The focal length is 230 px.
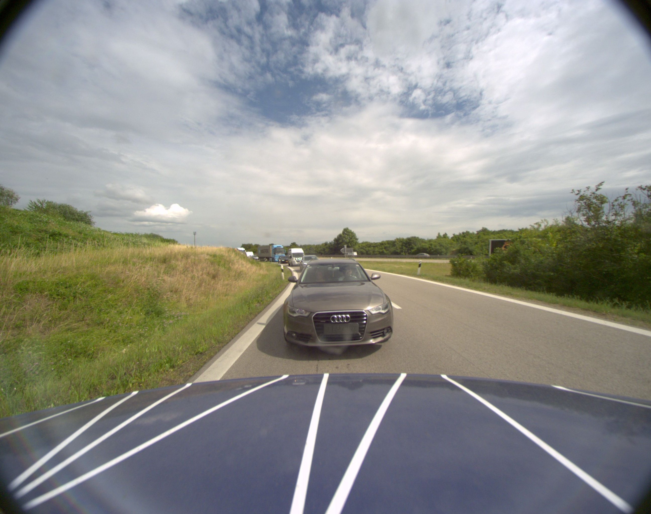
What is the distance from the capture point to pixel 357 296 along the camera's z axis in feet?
13.8

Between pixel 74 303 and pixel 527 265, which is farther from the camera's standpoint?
pixel 527 265

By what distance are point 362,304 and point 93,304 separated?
718cm

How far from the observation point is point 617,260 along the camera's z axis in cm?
912

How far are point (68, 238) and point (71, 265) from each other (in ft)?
29.3

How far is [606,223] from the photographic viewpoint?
9.33m

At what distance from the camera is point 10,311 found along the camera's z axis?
4.70 m

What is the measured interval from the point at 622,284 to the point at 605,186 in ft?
14.1

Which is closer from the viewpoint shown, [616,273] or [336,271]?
[336,271]

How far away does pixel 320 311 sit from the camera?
11.4ft

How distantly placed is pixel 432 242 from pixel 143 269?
2829 inches

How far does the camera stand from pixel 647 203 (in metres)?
8.21

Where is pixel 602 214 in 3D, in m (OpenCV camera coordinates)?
(11.46, -1.86, 9.48)

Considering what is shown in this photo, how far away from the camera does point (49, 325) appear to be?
4.82 meters

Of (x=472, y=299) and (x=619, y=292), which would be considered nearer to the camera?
(x=472, y=299)

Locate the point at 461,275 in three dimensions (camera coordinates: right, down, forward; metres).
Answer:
(12.48, 1.50, 21.17)

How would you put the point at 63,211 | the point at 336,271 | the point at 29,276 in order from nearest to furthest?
1. the point at 336,271
2. the point at 29,276
3. the point at 63,211

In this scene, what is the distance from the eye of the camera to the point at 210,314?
7.39 meters

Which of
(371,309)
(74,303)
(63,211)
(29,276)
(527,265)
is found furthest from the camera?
(63,211)

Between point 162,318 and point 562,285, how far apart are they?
16649 mm

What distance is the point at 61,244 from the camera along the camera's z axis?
13.0m

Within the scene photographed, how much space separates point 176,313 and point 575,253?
649 inches

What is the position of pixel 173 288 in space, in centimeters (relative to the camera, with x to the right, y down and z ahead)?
(-652, 122, 974)
